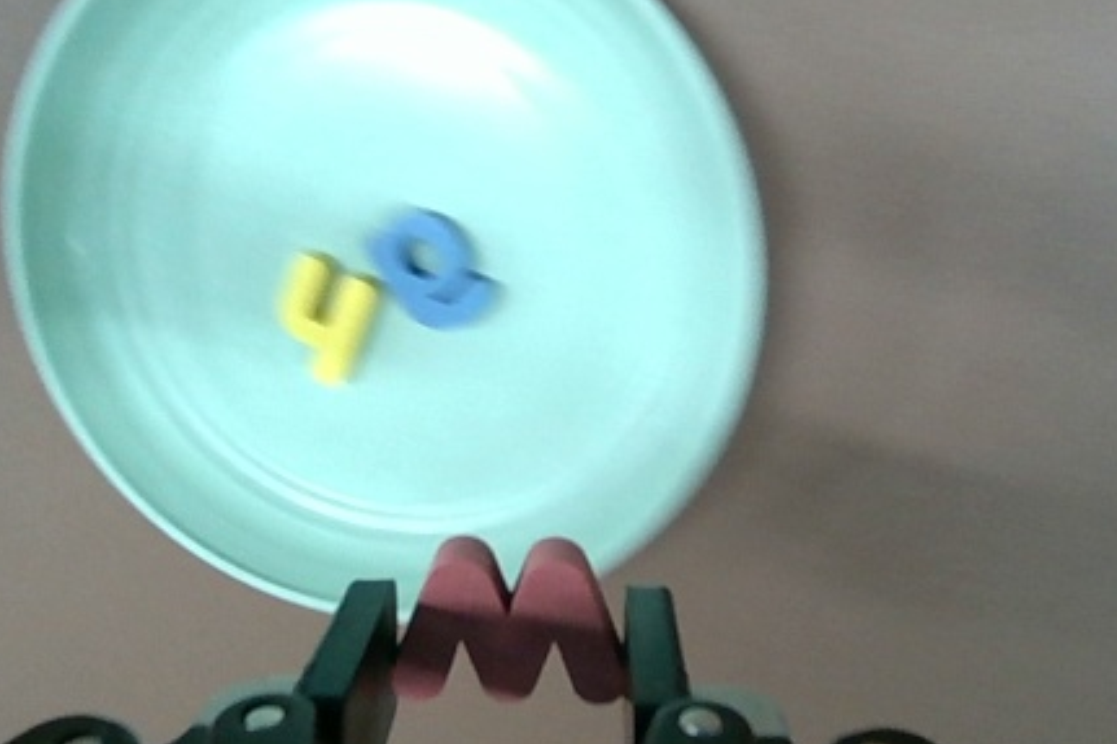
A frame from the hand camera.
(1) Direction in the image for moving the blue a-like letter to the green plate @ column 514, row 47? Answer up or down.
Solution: up
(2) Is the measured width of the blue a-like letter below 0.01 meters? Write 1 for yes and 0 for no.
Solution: 0
